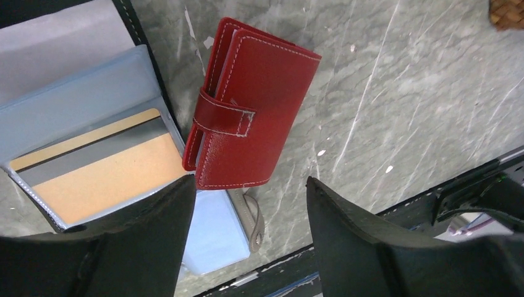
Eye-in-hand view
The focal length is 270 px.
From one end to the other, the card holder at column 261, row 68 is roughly 10.5 cm.
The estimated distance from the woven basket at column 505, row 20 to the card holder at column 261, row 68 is 23.5 cm.
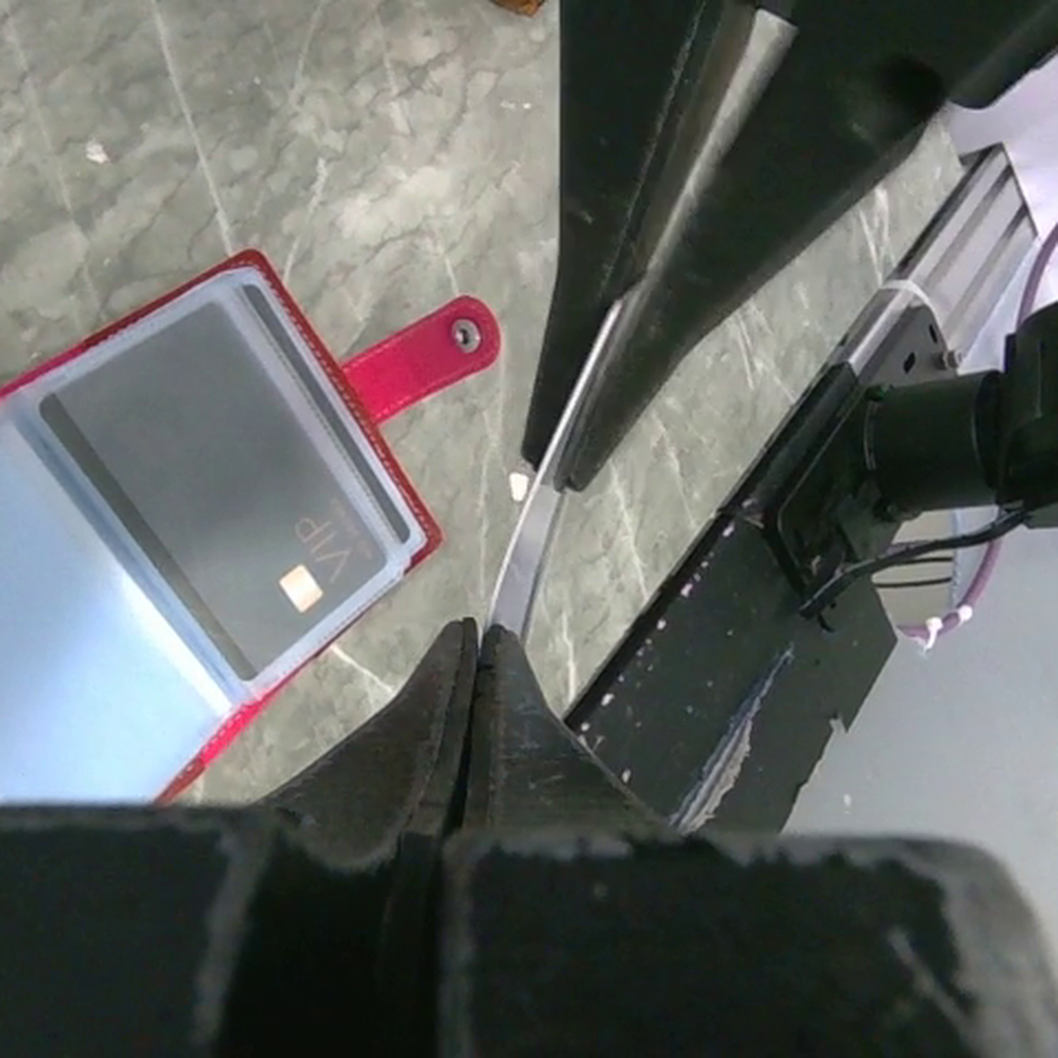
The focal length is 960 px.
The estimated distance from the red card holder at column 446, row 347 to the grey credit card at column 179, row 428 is 8.0 cm.
